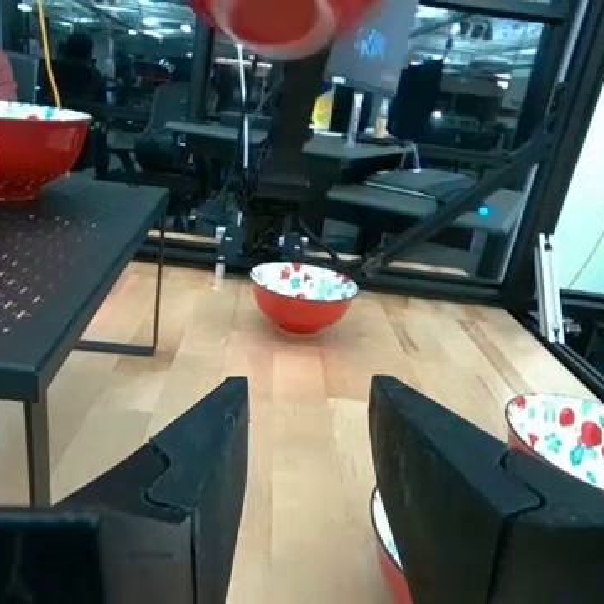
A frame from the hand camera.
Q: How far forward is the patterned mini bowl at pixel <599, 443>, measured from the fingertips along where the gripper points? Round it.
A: 21cm
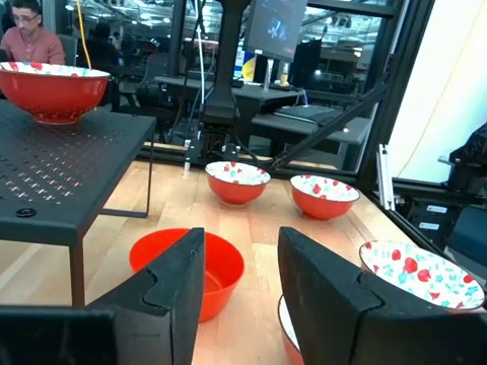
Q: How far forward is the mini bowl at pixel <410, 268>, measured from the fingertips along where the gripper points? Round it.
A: 21cm
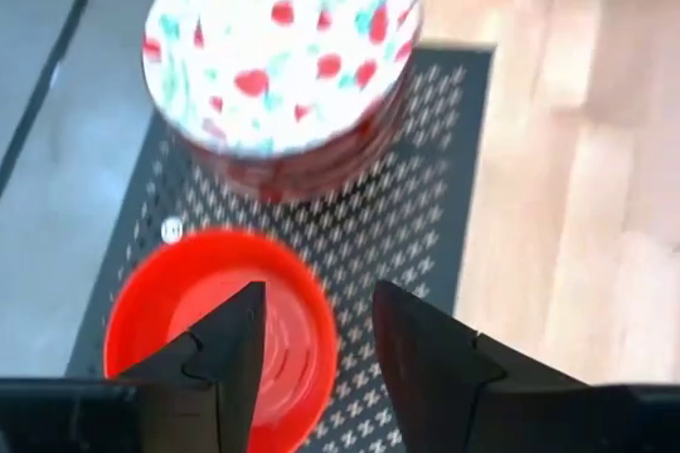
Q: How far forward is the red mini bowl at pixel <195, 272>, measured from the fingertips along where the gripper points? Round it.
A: 12cm
